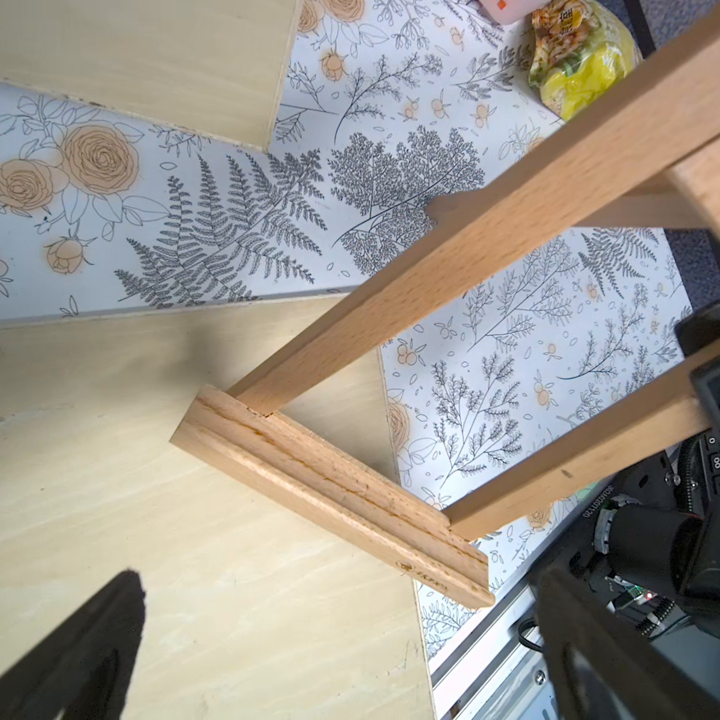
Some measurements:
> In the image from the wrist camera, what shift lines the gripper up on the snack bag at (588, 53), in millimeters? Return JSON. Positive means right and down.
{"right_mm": 207, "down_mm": -147}
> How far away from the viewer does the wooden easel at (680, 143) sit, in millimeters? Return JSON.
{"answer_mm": 95}
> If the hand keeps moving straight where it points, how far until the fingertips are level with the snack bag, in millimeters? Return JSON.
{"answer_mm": 339}
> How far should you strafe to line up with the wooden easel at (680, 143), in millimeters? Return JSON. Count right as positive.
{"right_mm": 80}
